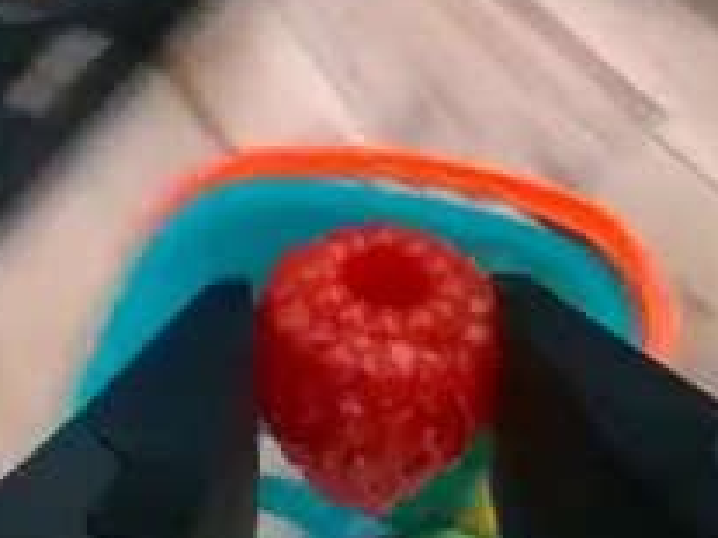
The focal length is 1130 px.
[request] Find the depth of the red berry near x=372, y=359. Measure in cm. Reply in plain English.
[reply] 9.7 centimeters or so.
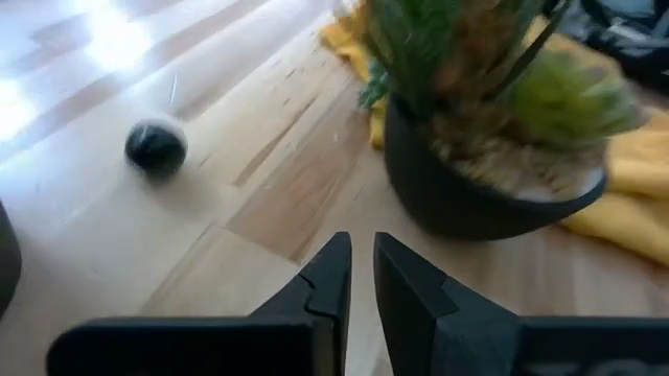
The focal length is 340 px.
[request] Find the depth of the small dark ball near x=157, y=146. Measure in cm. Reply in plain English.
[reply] 15.1 centimeters or so.
